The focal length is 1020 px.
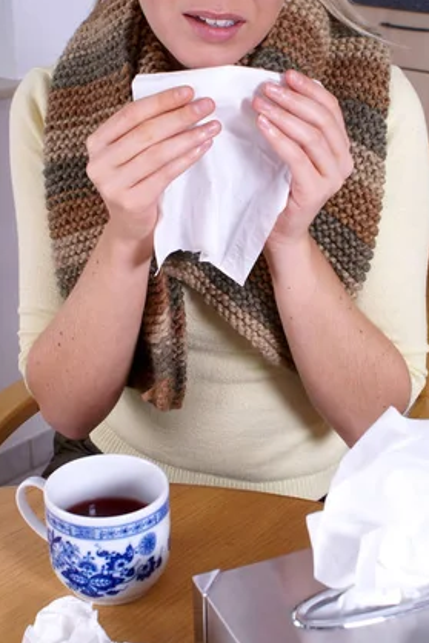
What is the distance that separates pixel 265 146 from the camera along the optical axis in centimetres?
85

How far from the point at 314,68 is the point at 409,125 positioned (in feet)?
0.39

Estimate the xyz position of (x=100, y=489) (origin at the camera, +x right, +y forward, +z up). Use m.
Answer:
(-0.09, 0.77, -0.13)

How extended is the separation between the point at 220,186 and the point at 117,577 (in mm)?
345

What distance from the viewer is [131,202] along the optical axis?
85cm

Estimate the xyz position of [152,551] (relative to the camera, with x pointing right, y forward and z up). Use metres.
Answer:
(-0.04, 0.72, -0.16)

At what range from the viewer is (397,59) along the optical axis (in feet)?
8.13

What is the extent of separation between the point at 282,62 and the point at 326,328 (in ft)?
0.90

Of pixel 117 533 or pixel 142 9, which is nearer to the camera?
pixel 117 533

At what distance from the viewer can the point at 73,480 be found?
76 centimetres

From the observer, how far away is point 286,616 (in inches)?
24.2

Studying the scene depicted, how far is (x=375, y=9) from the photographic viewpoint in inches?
97.2

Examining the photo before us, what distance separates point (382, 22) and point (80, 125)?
1576 mm

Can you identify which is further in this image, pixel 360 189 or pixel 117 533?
pixel 360 189

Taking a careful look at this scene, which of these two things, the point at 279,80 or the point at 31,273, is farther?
the point at 31,273

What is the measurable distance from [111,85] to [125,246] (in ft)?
0.70

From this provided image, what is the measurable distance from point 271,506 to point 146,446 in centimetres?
34

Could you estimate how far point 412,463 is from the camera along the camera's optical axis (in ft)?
2.02

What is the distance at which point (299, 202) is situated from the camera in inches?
34.2

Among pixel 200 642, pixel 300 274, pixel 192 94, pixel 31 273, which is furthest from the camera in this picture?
pixel 31 273

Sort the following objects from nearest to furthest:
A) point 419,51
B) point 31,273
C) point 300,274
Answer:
point 300,274 → point 31,273 → point 419,51

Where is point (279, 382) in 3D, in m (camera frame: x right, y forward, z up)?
(0.07, 1.13, -0.07)

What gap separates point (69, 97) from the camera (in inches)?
43.3
